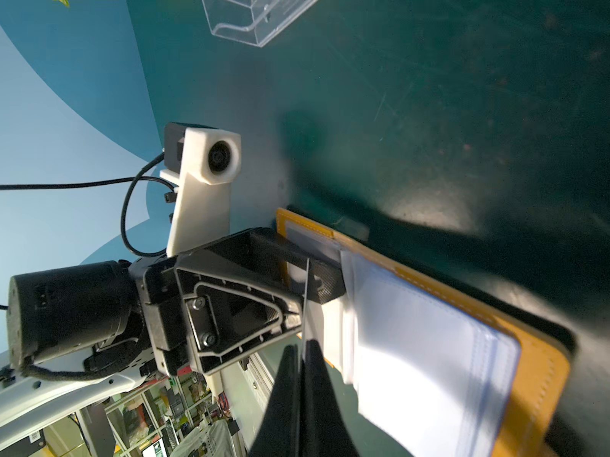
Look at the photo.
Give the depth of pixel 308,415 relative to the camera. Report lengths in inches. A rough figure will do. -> 3
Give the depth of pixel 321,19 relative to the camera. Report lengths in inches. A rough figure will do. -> 5
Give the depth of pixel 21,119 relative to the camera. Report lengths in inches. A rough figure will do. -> 17
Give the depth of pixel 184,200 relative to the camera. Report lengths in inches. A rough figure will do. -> 6
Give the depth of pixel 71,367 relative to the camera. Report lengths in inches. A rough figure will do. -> 8
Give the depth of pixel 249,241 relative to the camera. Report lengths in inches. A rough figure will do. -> 7
